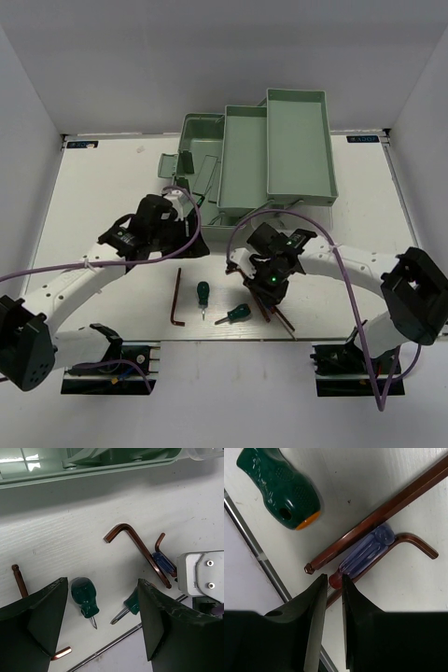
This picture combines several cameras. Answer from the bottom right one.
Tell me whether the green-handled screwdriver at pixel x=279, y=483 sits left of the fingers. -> Yes
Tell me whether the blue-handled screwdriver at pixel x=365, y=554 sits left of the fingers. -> No
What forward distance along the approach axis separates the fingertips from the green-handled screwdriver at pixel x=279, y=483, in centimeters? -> ~2.8 centimeters
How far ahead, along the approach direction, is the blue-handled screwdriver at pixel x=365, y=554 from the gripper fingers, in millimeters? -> ~14 millimeters
